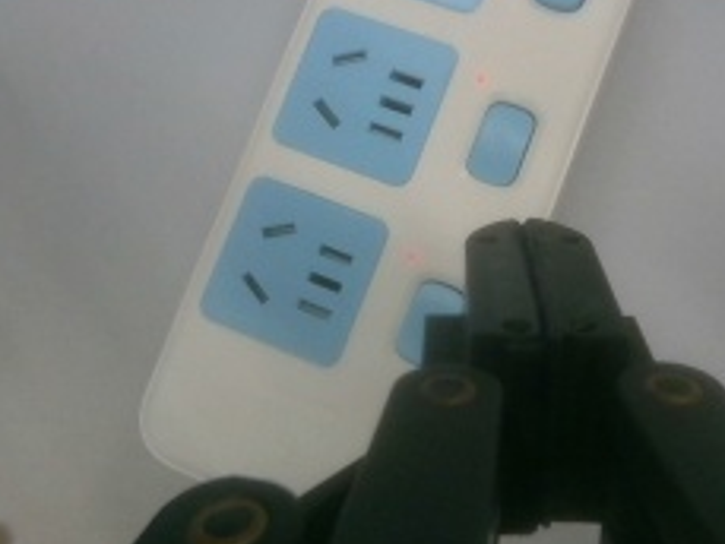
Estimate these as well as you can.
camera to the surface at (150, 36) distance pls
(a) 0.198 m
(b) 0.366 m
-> a
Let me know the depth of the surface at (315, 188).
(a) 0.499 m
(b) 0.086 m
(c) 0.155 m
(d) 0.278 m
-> c
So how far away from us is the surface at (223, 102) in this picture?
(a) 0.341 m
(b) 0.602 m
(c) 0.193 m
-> c
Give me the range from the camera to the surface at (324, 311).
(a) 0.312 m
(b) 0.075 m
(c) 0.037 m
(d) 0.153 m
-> d
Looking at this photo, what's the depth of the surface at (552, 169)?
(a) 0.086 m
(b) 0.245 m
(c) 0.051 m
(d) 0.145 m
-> d
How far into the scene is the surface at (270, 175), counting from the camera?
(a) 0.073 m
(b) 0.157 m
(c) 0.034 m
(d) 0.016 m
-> b
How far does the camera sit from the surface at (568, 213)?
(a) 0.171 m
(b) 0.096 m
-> a
